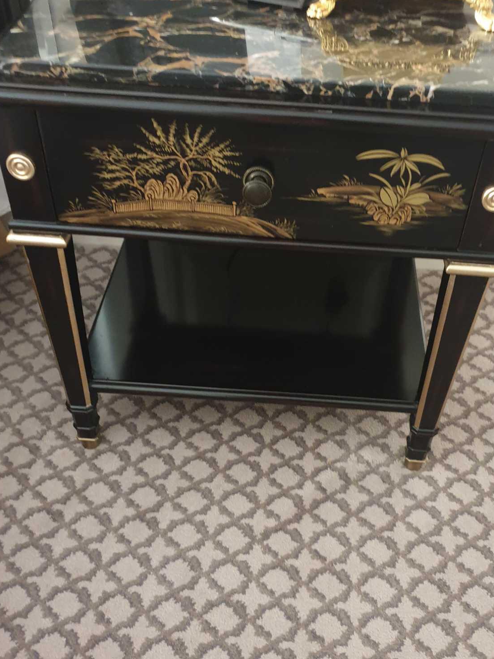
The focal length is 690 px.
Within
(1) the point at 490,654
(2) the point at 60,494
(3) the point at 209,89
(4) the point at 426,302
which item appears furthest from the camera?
(4) the point at 426,302

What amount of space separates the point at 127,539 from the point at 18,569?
149mm

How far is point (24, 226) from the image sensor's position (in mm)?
830

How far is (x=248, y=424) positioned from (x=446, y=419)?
0.33 metres

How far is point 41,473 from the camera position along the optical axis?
3.46 ft

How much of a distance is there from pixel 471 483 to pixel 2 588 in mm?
696

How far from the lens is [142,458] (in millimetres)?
1078

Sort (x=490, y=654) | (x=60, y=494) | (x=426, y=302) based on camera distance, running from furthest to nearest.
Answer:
1. (x=426, y=302)
2. (x=60, y=494)
3. (x=490, y=654)

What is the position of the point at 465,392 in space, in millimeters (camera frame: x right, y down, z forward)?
(383, 110, 1190)

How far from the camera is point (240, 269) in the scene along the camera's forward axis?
1.17 metres

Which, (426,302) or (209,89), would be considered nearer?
(209,89)

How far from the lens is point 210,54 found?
745mm

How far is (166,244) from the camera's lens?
1207 millimetres

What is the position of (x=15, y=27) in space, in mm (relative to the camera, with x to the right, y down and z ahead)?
(-254, -332, 799)

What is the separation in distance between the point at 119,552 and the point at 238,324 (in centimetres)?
38

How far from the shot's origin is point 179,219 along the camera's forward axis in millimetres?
815

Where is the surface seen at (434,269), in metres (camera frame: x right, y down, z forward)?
(0.39, -0.13, 1.44)

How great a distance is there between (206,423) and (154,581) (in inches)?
11.2

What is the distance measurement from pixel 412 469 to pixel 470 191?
1.56ft

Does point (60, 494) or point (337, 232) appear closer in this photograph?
point (337, 232)

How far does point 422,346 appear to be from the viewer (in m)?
1.07

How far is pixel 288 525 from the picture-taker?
988mm
